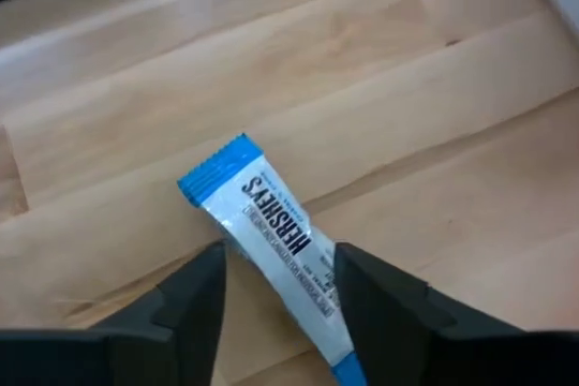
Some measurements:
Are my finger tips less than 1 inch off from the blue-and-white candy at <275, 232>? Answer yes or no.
Yes
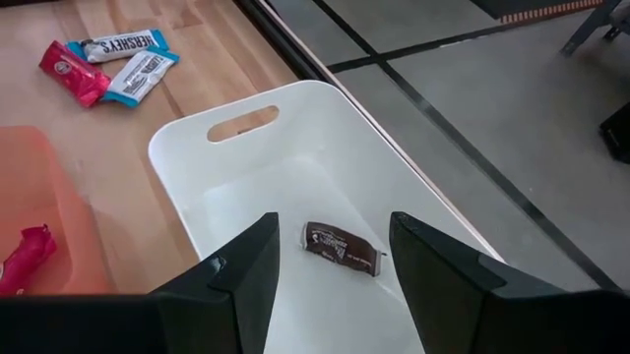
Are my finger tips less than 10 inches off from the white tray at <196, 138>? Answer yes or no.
Yes
